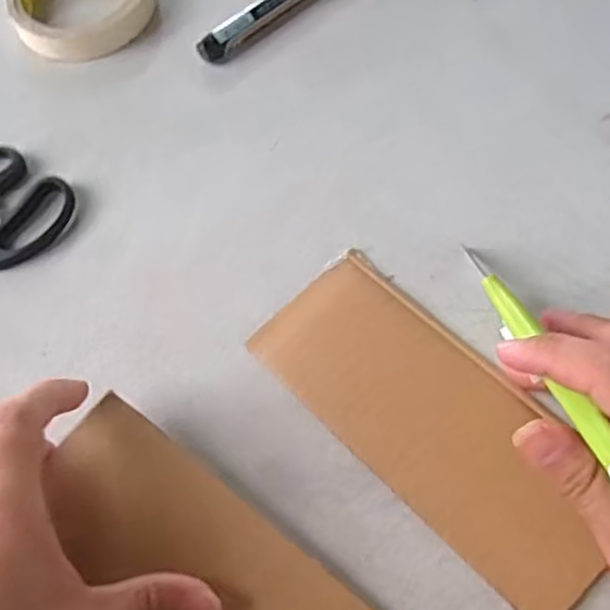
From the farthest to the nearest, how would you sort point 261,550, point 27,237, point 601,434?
point 27,237
point 261,550
point 601,434

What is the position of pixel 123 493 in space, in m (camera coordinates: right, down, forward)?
(-0.075, 0.078, 0.297)

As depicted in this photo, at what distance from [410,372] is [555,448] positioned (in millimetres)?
82

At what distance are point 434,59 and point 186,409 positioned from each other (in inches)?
9.75

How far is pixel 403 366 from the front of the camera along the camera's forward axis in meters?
0.330

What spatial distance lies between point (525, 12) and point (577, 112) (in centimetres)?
7.9

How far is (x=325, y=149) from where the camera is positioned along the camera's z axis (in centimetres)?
40.6

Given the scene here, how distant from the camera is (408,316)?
34.4cm

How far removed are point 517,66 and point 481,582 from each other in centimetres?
28.0

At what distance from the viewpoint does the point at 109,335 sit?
36.3 centimetres

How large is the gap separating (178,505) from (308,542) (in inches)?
2.24

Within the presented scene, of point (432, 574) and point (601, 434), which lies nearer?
point (601, 434)

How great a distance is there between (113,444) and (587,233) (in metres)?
0.251

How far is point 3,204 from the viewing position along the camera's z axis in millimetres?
400

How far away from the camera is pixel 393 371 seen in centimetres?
32.9

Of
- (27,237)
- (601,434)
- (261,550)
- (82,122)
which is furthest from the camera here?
(82,122)

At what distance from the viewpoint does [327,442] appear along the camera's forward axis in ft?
1.075

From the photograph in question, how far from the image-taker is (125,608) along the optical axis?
0.832ft

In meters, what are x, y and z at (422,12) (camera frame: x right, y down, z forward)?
(0.072, -0.179, 0.434)

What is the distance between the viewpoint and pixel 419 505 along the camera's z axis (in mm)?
301

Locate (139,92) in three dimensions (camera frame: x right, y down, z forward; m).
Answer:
(-0.101, -0.129, 0.435)

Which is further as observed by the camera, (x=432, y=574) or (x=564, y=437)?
(x=432, y=574)

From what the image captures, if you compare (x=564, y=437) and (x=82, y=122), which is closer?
(x=564, y=437)
